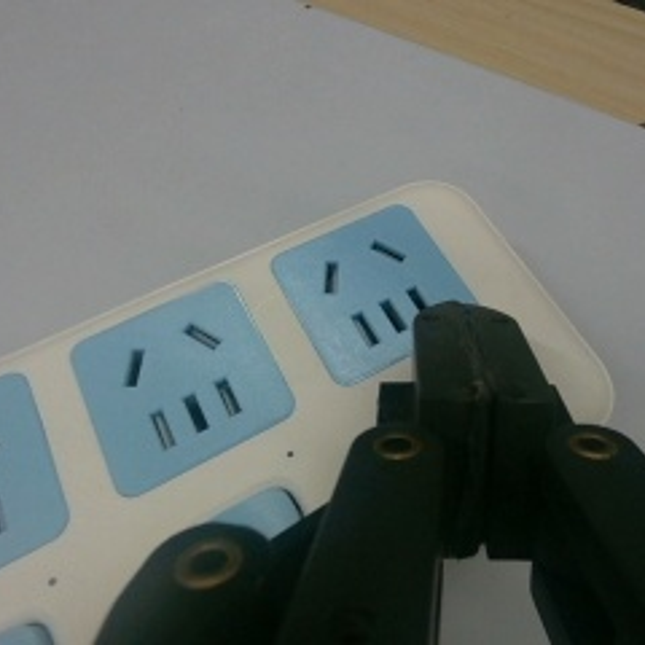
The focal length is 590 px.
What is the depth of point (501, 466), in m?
0.076
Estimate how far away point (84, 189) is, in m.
0.170
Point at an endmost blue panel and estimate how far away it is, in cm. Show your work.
Position in the image: (369, 294)
Opposite edges: (303, 328), (439, 251)
Size in pixels = sqrt((439 - 303)^2 + (328 - 251)^2) = 156 px
True size ≈ 3.3 cm
Depth = focal length * true size / size in pixels = 590 * 3.3 / 156 = 12.5 cm
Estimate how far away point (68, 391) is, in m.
0.108
